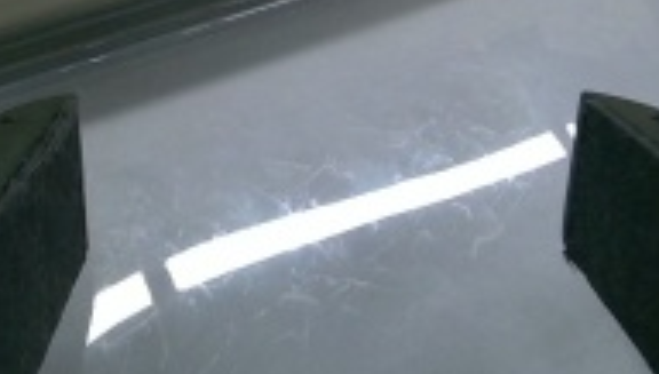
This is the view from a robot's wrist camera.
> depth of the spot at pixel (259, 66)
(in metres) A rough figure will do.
The depth is 0.14 metres.
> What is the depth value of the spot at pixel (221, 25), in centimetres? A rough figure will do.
About 15 centimetres.
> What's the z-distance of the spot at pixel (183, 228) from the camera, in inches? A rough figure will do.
It's about 5 inches away.
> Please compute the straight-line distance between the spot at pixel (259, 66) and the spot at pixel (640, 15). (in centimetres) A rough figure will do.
Close to 9 centimetres.
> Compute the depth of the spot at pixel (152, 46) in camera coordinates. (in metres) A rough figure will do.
The camera is 0.14 metres from the spot at pixel (152, 46).
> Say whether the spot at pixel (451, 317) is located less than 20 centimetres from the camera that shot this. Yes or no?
Yes
